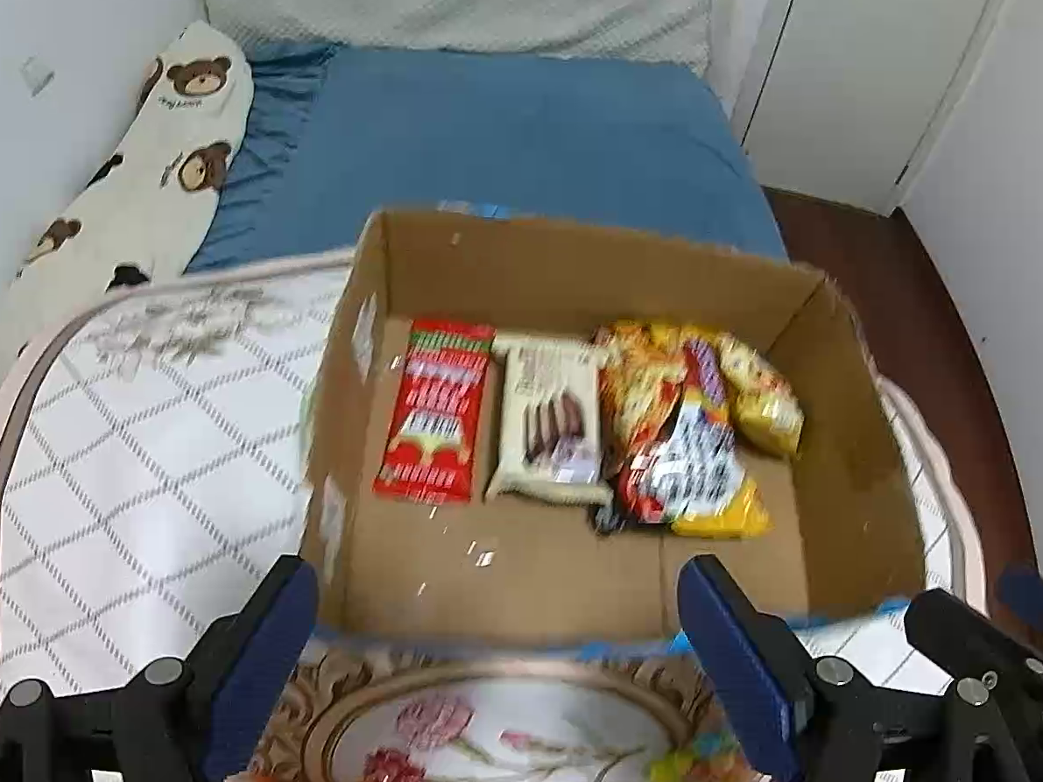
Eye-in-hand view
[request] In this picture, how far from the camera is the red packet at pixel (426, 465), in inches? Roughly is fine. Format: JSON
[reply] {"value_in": 12}
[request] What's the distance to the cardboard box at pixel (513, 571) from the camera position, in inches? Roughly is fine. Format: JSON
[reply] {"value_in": 12}
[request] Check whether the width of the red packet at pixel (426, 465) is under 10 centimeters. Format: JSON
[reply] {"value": true}
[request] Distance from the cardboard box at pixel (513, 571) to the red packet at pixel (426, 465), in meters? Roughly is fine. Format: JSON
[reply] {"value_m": 0.08}
